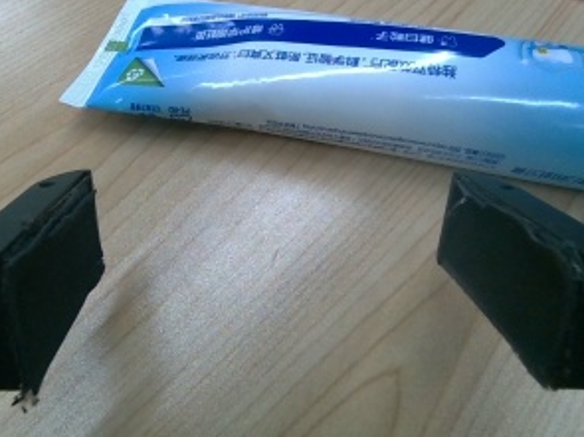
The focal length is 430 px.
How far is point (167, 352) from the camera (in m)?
0.108
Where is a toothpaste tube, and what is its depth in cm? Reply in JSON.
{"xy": [531, 109], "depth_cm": 10.7}
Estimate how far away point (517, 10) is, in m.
0.167
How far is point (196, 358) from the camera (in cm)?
10.7
